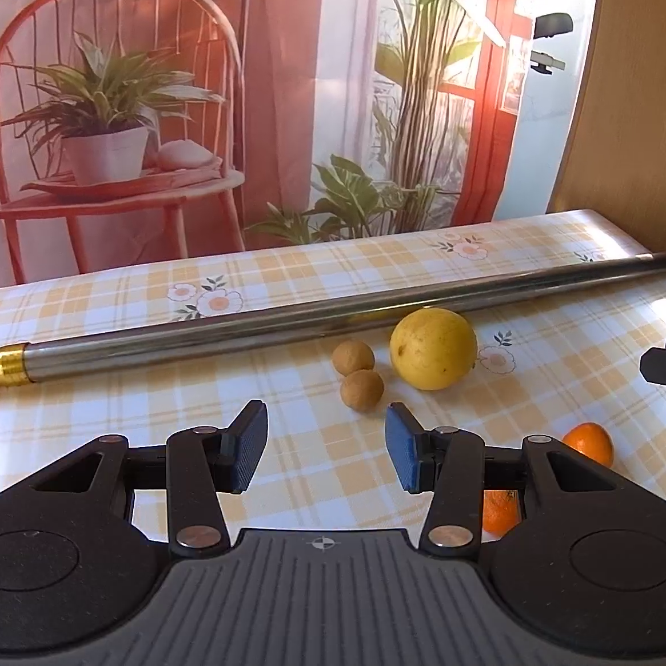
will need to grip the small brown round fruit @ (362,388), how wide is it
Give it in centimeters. 3 centimeters
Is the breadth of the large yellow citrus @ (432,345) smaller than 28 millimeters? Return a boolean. False
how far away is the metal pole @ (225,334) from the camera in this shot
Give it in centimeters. 29 centimeters
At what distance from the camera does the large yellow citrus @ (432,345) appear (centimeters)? 26 centimeters
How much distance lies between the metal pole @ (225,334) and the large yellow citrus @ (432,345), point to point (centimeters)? 14 centimeters
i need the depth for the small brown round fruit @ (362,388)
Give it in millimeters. 264 millimeters
